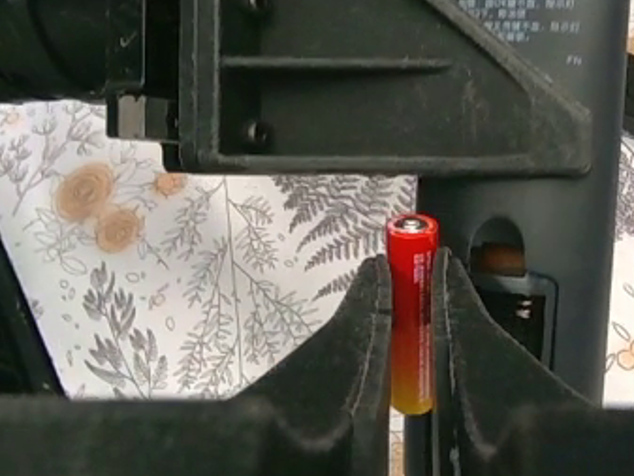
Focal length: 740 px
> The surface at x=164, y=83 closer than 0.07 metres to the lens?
no
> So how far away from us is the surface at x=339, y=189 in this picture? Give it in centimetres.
40.1 centimetres
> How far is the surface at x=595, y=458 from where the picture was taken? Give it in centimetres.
3.2 centimetres
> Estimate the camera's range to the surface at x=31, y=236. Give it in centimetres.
45.8 centimetres
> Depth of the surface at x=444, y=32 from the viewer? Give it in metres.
0.153 metres
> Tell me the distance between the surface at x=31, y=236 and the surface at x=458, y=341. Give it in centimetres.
40.4 centimetres
